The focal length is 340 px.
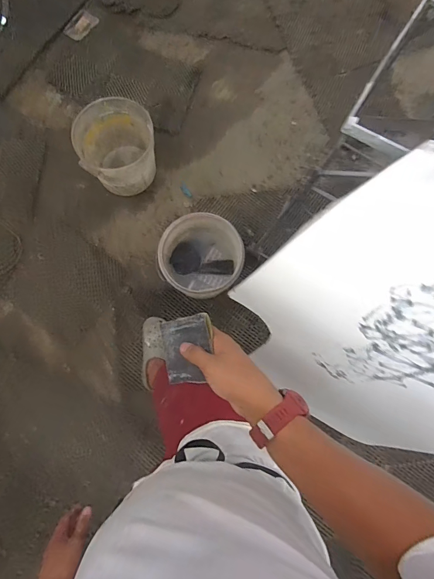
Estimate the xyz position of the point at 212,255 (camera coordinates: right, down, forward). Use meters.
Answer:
(-0.018, -0.140, 1.375)

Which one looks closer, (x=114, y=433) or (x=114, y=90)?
(x=114, y=433)

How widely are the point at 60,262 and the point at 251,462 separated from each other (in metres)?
1.23

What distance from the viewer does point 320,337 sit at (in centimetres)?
64.7

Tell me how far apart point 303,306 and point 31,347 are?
4.050 ft

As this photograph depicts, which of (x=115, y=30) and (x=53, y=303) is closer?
(x=53, y=303)

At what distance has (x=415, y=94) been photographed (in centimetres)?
171.8

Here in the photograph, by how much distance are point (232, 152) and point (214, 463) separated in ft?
4.61

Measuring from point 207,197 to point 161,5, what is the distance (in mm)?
1070

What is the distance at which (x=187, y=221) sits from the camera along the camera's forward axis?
3.994 feet

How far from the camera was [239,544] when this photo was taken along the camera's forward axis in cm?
30.1

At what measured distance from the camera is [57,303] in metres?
1.44

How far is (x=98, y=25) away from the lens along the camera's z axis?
160.2 cm

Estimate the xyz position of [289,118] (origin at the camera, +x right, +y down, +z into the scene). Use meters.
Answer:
(0.356, -0.843, 1.654)

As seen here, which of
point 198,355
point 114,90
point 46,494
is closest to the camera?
point 198,355

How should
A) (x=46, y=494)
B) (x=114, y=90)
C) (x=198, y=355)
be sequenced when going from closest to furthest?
(x=198, y=355) < (x=46, y=494) < (x=114, y=90)

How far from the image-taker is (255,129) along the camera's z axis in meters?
1.62

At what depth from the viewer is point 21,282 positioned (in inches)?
56.96

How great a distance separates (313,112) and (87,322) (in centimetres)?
145.0

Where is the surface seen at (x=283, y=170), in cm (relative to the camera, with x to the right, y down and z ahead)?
(33.2, -60.3, 170.8)

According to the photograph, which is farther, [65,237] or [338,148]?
[338,148]

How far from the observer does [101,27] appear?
5.253 ft

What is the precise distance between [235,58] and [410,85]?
0.91 metres
